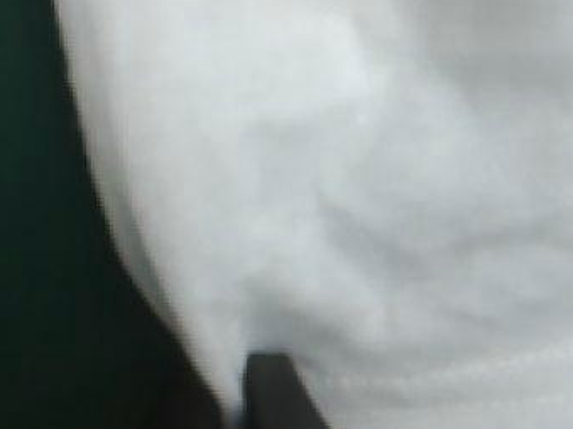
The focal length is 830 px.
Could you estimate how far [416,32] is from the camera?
106mm

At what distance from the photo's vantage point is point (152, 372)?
0.378 ft

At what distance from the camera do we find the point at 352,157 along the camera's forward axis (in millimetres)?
108

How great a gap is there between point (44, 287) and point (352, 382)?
0.046 meters

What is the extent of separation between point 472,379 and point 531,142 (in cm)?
3.9

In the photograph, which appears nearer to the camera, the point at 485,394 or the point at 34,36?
the point at 34,36

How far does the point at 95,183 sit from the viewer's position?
0.101 metres

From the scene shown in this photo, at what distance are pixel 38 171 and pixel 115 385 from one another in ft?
0.110

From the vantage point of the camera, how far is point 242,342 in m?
0.112

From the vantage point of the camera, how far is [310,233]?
0.363 ft

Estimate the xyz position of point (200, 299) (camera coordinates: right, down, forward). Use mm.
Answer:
(-11, 11, 107)

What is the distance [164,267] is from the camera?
0.104 m

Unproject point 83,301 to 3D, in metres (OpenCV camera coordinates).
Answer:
(-0.027, 0.011, 0.109)

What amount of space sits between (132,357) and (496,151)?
0.056 meters

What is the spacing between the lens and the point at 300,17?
0.337 feet

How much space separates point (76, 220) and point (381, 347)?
47mm

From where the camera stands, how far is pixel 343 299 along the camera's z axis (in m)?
0.115

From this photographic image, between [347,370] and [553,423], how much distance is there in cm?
3.4

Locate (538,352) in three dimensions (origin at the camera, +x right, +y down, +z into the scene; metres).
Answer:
(0.038, 0.021, 0.130)
